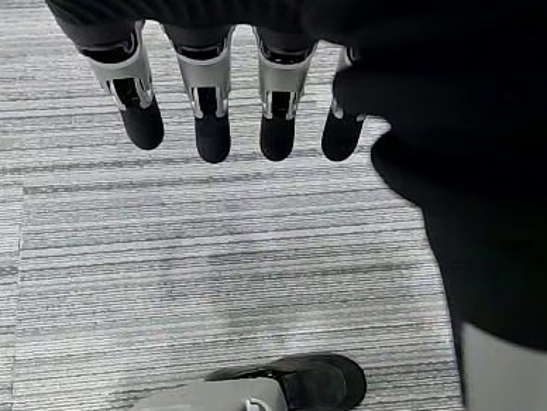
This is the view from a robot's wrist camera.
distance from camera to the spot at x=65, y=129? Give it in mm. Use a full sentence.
The z-distance from the camera to the spot at x=65, y=129 is 528 millimetres.
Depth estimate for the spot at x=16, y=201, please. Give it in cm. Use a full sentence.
The estimated depth of the spot at x=16, y=201 from the camera is 49.3 centimetres.
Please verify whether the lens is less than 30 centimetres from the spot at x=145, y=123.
yes
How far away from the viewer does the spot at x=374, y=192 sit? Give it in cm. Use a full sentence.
In camera coordinates, the spot at x=374, y=192 has a depth of 54.4 centimetres.
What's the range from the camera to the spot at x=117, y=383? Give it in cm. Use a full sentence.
The estimated depth of the spot at x=117, y=383 from the camera is 44.2 centimetres.
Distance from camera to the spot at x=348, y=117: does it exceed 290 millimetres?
no
